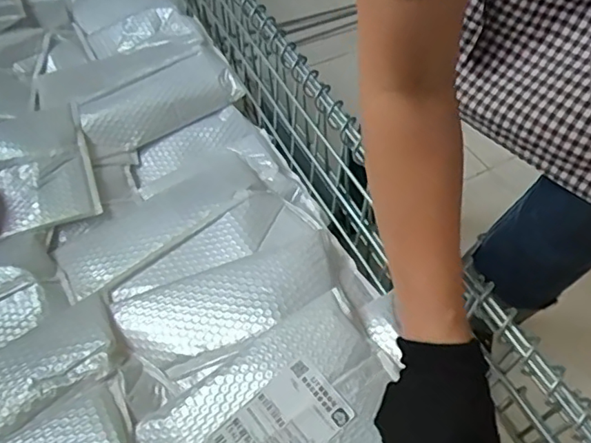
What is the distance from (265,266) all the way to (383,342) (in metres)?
0.149

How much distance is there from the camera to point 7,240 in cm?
66.7

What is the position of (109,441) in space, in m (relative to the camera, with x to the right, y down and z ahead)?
(-0.168, 0.199, 0.494)

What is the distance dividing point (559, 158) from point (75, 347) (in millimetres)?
542

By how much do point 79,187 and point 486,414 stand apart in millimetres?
562

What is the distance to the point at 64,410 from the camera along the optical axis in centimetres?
52.2

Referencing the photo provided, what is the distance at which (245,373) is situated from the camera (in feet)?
1.719

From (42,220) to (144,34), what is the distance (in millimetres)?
369

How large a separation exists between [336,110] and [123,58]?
18.05 inches

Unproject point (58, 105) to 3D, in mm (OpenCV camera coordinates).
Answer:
(-359, -175, 816)

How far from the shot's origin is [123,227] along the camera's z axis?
27.52 inches

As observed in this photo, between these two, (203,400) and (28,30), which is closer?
(203,400)

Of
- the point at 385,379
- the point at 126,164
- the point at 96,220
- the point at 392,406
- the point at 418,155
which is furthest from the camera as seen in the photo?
the point at 126,164

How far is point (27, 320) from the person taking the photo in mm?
595

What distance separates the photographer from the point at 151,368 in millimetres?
566

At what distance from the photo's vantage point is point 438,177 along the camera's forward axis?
1.275 feet

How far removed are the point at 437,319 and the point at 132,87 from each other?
1.938ft

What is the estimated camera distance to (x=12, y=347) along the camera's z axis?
0.570m

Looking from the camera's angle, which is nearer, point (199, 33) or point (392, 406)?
point (392, 406)

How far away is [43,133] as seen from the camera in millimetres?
826

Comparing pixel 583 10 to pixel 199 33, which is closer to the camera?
pixel 583 10

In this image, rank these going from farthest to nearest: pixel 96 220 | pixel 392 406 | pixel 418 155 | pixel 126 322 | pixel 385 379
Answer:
pixel 96 220, pixel 126 322, pixel 385 379, pixel 392 406, pixel 418 155

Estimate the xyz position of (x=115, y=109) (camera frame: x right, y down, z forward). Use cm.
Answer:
(-26.1, -16.2, 78.4)
